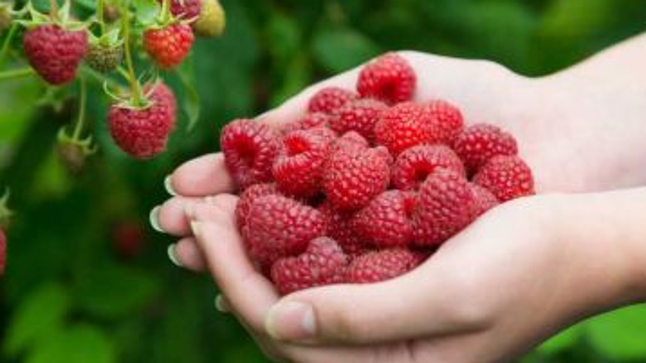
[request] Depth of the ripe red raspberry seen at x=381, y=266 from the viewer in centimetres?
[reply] 46.2 cm
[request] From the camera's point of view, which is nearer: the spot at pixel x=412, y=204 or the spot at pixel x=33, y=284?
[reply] The spot at pixel x=412, y=204
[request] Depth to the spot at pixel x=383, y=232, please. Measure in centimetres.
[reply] 48.4 cm
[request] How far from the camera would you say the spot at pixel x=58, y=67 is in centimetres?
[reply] 42.2 cm
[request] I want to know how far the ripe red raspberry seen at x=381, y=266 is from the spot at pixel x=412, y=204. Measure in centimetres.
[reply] 3.2 cm
